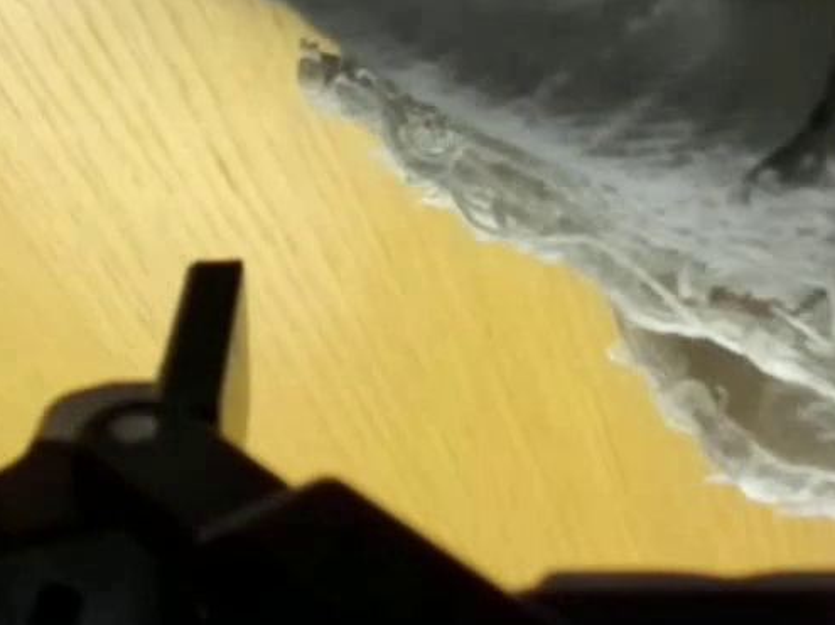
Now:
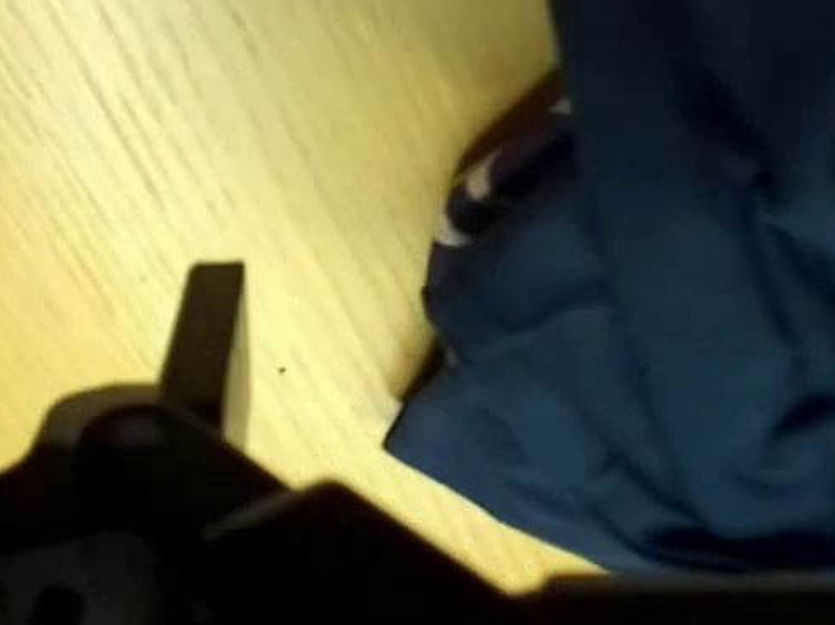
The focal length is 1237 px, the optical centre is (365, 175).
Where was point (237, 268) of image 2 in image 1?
moved
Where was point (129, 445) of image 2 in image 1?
on the gripper
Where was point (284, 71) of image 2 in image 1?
out of view
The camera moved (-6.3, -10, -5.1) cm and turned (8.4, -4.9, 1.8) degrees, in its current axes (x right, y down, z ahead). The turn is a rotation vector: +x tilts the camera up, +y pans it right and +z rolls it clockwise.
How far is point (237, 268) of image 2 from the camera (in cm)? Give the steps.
In image 1: it moved, so can't triangulate
Estimated depth ~ 15.1 cm
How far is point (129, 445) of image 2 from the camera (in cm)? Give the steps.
In image 1: it moves with the camera, so can't triangulate
Estimated depth ~ 11.1 cm
